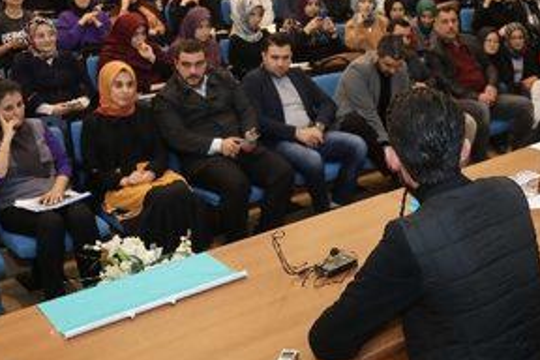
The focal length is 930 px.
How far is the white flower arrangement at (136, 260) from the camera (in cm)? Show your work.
Edges: (99, 262), (189, 236)
True size ≈ 30.7 cm
Apparent size = √((189 - 99)² + (262 - 236)²) = 94 px
Depth = focal length × true size / apparent size = 930 × 30.7 / 94 = 303.7 cm
